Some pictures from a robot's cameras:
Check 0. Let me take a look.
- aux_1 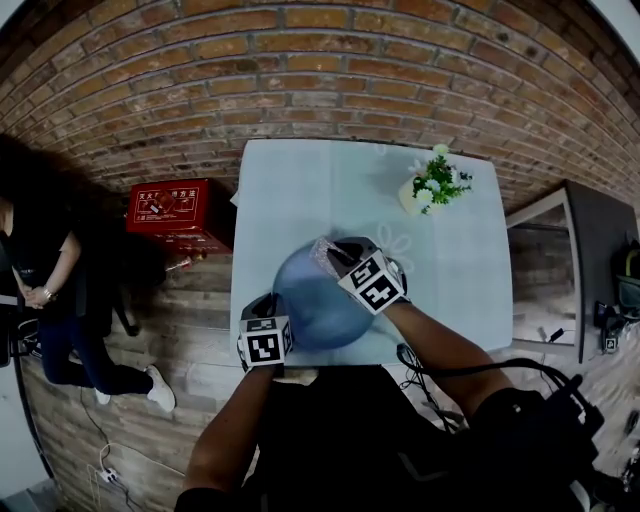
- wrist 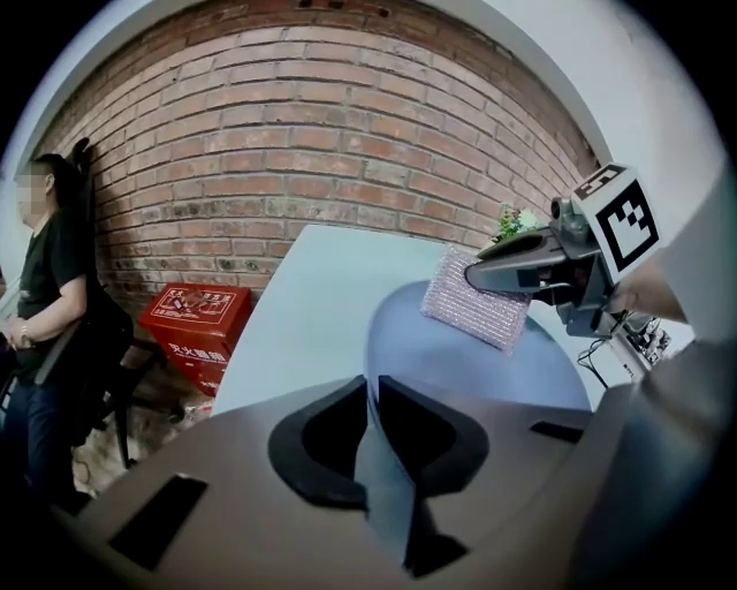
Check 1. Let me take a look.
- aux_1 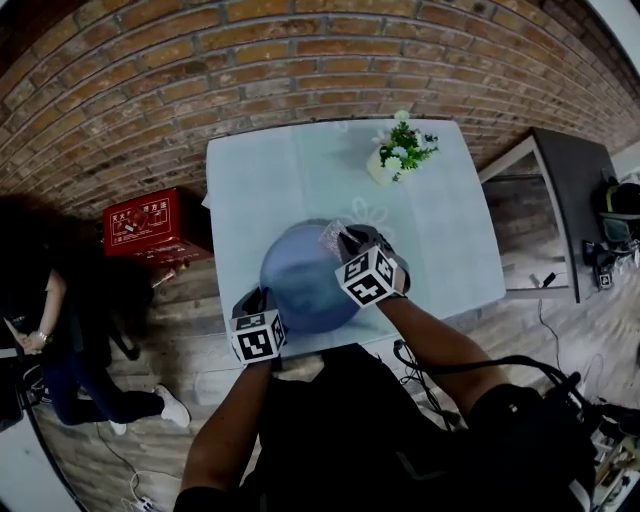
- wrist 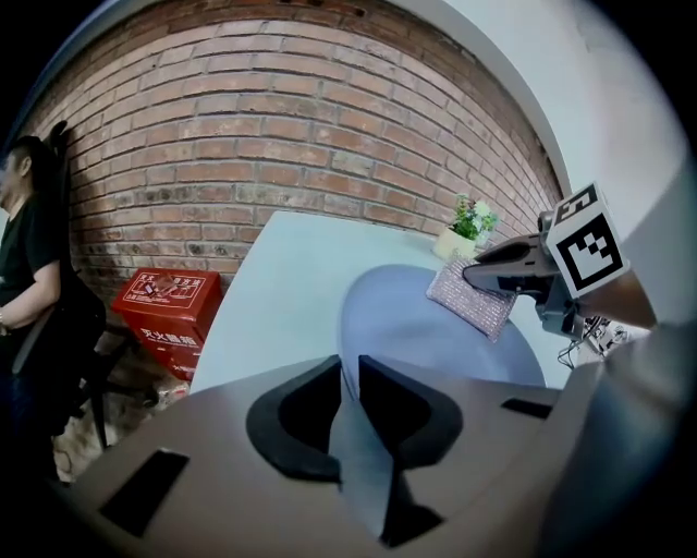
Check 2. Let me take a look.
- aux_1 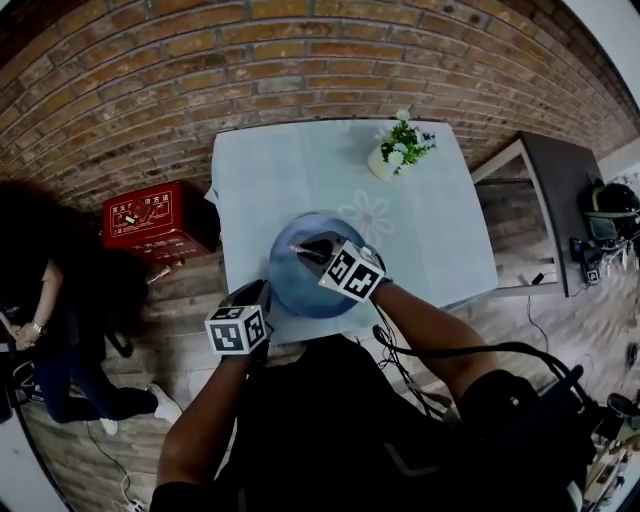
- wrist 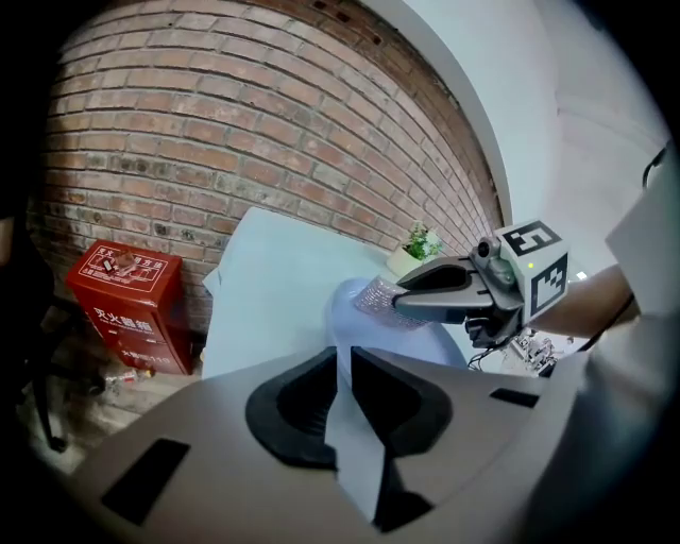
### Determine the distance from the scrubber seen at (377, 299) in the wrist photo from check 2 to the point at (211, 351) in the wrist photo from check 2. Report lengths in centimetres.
17 centimeters or so.

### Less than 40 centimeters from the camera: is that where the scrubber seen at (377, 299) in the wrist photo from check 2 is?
Yes

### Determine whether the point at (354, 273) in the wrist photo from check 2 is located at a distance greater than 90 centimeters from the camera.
No

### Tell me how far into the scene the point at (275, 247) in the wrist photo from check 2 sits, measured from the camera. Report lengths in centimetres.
Maybe 29 centimeters.

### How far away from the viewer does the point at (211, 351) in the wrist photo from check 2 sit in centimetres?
10 centimeters from the camera.

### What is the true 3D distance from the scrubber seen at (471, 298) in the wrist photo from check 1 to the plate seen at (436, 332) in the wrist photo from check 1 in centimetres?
Roughly 9 centimeters in a straight line.

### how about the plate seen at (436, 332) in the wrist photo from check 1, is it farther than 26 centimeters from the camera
No

